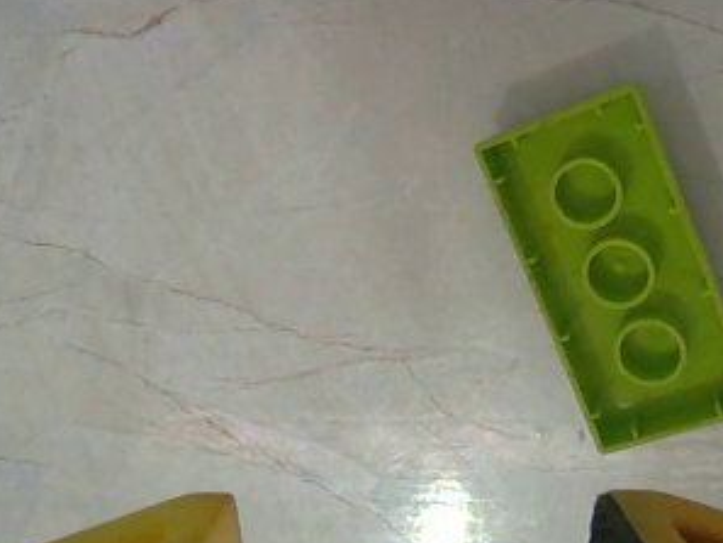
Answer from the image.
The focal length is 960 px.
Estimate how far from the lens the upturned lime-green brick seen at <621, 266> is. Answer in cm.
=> roughly 17.7 centimetres
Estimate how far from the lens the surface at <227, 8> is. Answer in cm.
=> roughly 19.7 centimetres
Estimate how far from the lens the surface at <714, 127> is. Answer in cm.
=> roughly 17.3 centimetres
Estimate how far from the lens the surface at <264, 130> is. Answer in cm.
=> roughly 20.2 centimetres
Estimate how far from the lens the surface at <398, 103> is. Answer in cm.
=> roughly 19.1 centimetres
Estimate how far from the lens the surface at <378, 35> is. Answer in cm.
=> roughly 18.8 centimetres
